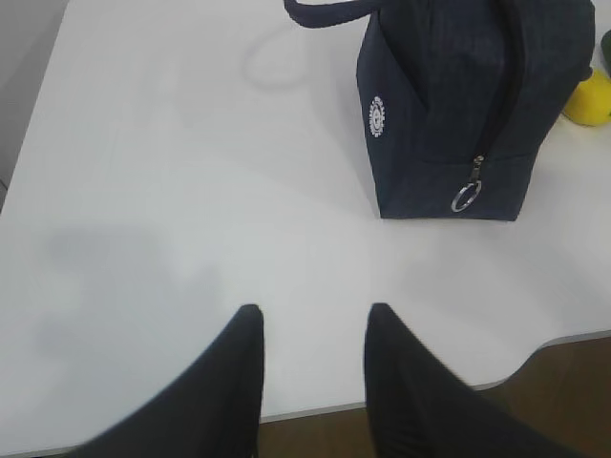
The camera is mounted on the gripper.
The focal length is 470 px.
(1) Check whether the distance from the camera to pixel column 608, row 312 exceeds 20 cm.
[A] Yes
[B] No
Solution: A
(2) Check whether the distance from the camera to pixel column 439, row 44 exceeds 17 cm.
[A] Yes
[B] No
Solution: A
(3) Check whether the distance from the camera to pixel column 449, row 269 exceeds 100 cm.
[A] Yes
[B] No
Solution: B
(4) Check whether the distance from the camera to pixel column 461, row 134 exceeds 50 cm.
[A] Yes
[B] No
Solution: B
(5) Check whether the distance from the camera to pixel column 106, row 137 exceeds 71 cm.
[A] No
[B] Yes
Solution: A
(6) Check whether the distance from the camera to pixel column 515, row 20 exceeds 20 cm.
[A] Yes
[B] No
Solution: A
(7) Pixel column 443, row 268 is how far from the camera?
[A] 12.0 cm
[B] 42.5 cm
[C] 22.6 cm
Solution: B
